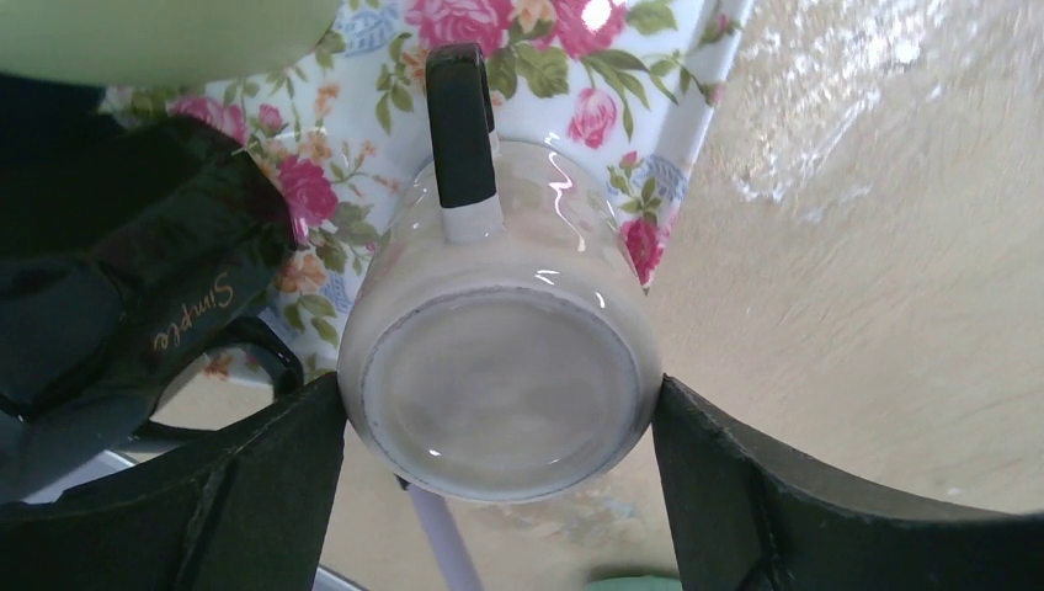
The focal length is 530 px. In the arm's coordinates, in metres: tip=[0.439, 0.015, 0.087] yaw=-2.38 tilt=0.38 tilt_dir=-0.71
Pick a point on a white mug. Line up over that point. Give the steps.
White mug: at (499, 382)
Spot straight below the gripper: (501, 386)
Offset right in the picture ≈ 0.001 m
Offset up in the picture ≈ 0.018 m
Picture right, in the arm's axes = (cos(yaw), sin(yaw)) = (cos(-2.38), sin(-2.38)) = (-0.724, -0.690)
Picture up, in the arm's axes = (-sin(yaw), cos(yaw)) = (0.690, -0.724)
Move = offset right * picture right + offset up * picture up = 0.001 * (-0.724, -0.690) + 0.018 * (0.690, -0.724) = (0.012, -0.014) m
New position = tip + move = (0.439, 0.015) + (0.012, -0.014) = (0.451, 0.001) m
Distance to move = sqrt(0.012^2 + (-0.014)^2) = 0.018 m
Lined up before the move (within 0.02 m)? 0.018 < 0.02, so yes
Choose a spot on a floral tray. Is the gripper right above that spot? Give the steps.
Floral tray: at (579, 49)
Spot straight below the gripper: (501, 386)
Offset right in the picture ≈ 0.020 m
Offset up in the picture ≈ 0.085 m
Picture right, in the arm's axes = (cos(yaw), sin(yaw)) = (cos(-2.38), sin(-2.38)) = (-0.724, -0.690)
Picture up, in the arm's axes = (-sin(yaw), cos(yaw)) = (0.690, -0.724)
Move = offset right * picture right + offset up * picture up = 0.020 * (-0.724, -0.690) + 0.085 * (0.690, -0.724) = (0.044, -0.075) m
New position = tip + move = (0.439, 0.015) + (0.044, -0.075) = (0.483, -0.060) m
Distance to move = sqrt(0.044^2 + (-0.075)^2) = 0.087 m
Lined up (within 0.02 m)? 0.087 >= 0.02, so no
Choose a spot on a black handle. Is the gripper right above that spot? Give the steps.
Black handle: at (458, 123)
Spot straight below the gripper: (501, 386)
Offset right in the picture ≈ -0.007 m
Offset up in the picture ≈ 0.073 m
Picture right, in the arm's axes = (cos(yaw), sin(yaw)) = (cos(-2.38), sin(-2.38)) = (-0.724, -0.690)
Picture up, in the arm's axes = (-sin(yaw), cos(yaw)) = (0.690, -0.724)
Move = offset right * picture right + offset up * picture up = -0.007 * (-0.724, -0.690) + 0.073 * (0.690, -0.724) = (0.055, -0.048) m
New position = tip + move = (0.439, 0.015) + (0.055, -0.048) = (0.494, -0.033) m
Distance to move = sqrt(0.055^2 + (-0.048)^2) = 0.073 m
Lined up (within 0.02 m)? 0.073 >= 0.02, so no
